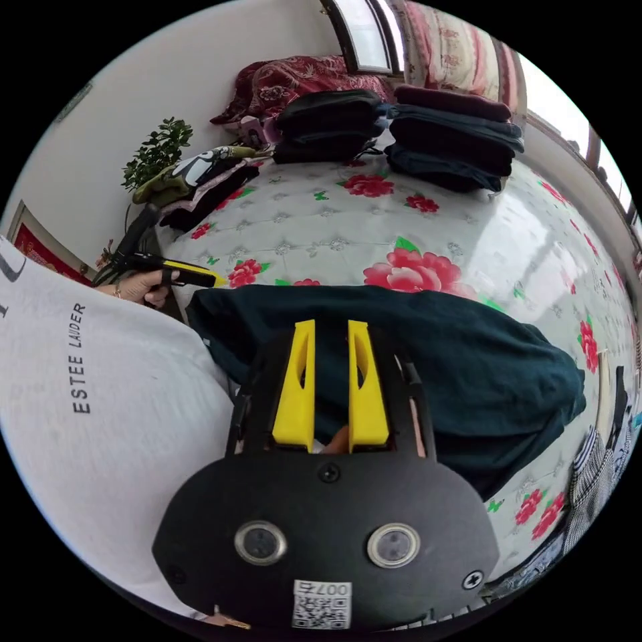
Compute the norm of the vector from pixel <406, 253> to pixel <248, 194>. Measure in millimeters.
Around 583 millimeters, point to point.
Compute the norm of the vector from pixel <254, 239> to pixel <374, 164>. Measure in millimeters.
Around 495 millimeters, point to point.
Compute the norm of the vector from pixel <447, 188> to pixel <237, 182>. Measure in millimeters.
Around 742 millimeters, point to point.
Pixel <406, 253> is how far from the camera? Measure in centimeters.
Somewhere near 32.7 centimeters.
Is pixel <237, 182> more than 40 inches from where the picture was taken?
no
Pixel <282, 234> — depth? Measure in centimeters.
41.0 centimeters, roughly.
